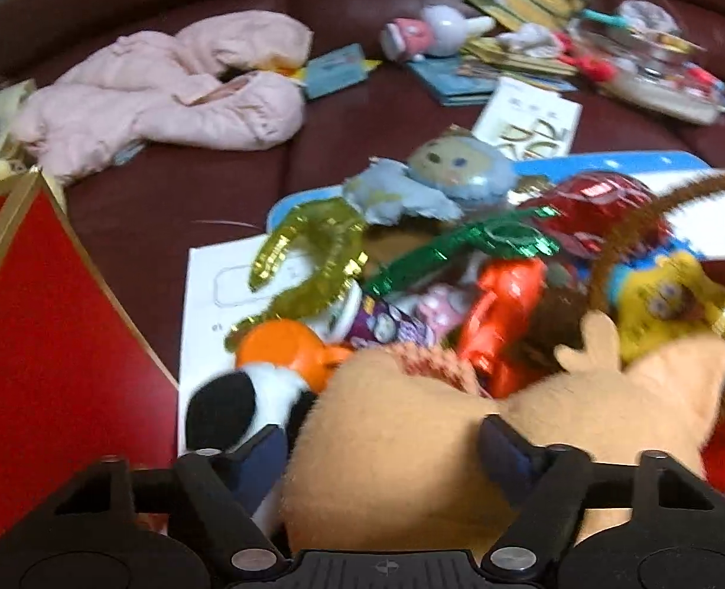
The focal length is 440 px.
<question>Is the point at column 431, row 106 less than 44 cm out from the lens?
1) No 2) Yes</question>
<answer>1)</answer>
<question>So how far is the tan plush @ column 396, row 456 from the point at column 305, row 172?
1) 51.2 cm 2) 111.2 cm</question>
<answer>1)</answer>
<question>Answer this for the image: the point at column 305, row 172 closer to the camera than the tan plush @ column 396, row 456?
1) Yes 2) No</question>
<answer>2)</answer>
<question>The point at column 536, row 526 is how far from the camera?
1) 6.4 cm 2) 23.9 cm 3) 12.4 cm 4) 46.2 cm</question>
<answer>1)</answer>
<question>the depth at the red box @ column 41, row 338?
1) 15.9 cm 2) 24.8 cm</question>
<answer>1)</answer>
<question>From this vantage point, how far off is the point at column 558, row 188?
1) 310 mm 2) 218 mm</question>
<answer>1)</answer>
